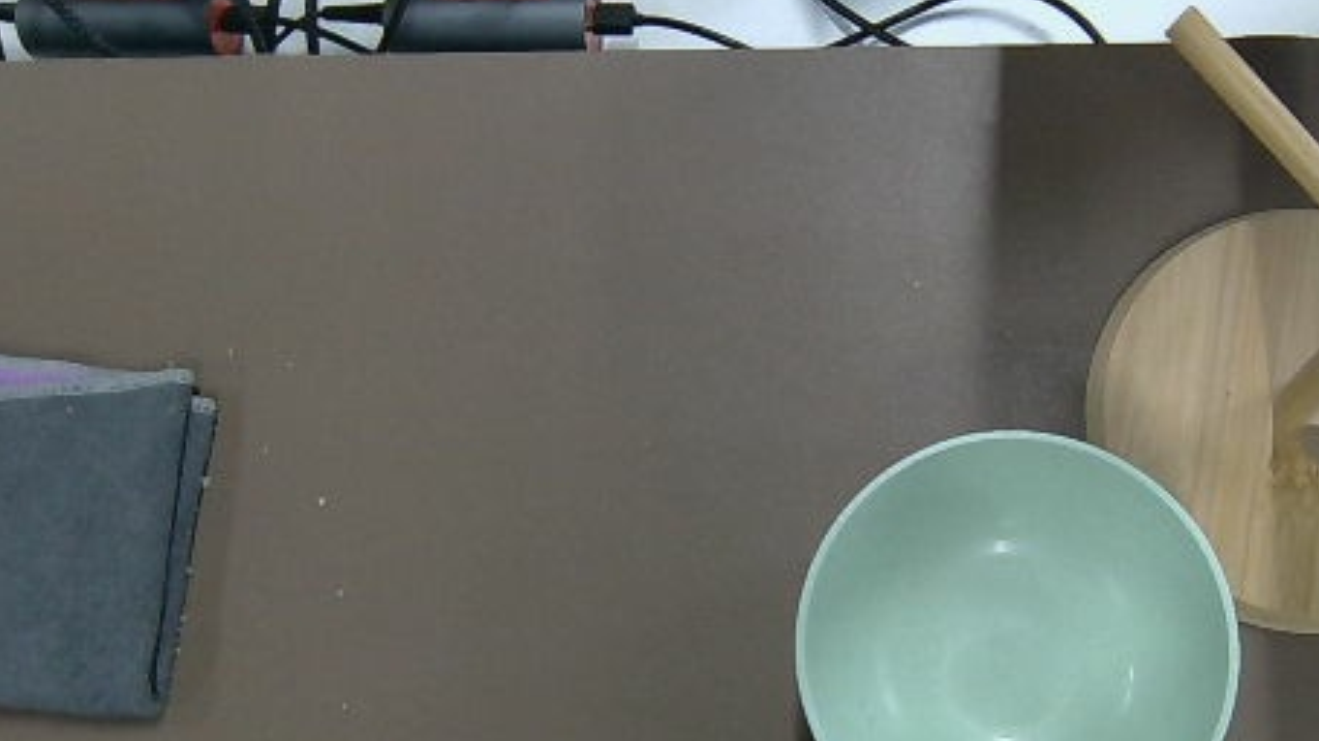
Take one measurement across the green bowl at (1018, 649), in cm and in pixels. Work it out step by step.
Actual size ~ 13.4 cm
Opposite edges: (797, 652), (1236, 652)
Size in the image = 1236 - 797 = 439 px
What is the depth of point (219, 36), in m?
0.614
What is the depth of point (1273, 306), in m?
0.476
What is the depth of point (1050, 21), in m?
0.619
